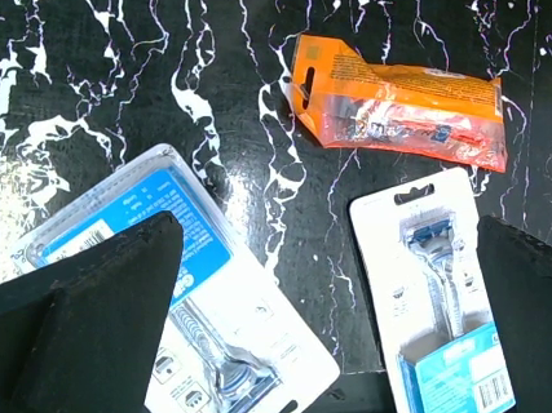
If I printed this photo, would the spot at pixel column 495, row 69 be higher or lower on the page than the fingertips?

higher

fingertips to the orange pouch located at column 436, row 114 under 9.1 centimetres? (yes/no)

no

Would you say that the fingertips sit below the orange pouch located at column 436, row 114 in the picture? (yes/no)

yes

